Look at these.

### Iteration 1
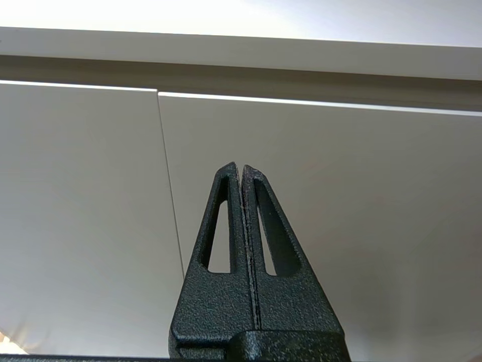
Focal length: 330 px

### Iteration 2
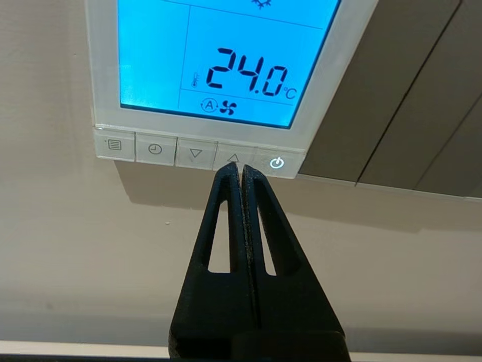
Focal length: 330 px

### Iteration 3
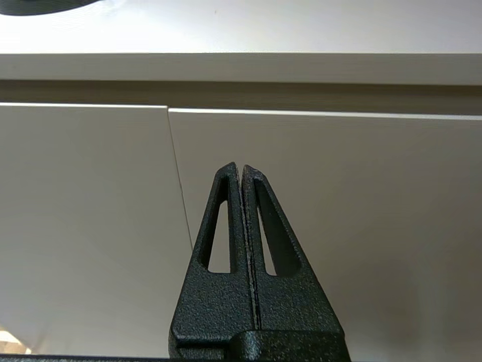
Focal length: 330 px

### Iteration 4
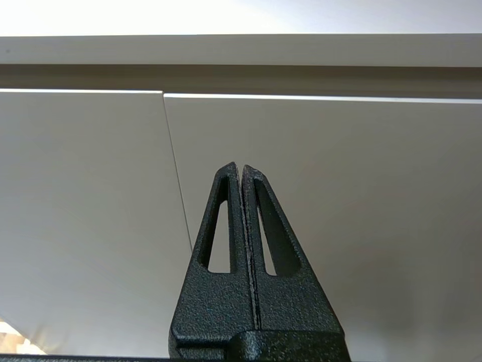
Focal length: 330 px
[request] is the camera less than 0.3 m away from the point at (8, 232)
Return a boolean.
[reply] false
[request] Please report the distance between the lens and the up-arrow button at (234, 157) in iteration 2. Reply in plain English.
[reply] 0.13 m or so.
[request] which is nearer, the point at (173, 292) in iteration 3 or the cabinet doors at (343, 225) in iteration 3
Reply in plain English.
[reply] The cabinet doors at (343, 225) in iteration 3, it seems.
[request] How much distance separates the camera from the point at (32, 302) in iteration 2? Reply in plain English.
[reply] 0.24 m from the camera.
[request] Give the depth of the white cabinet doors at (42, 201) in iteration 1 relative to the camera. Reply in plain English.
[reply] It's roughly 0.39 m from the lens.
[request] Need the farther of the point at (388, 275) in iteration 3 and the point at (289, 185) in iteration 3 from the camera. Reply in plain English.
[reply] The point at (388, 275) in iteration 3, it's more distant.
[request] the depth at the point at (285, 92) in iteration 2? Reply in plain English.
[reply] Approximately 0.12 m.
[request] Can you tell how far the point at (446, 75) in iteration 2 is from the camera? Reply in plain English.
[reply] It's roughly 0.12 m from the lens.
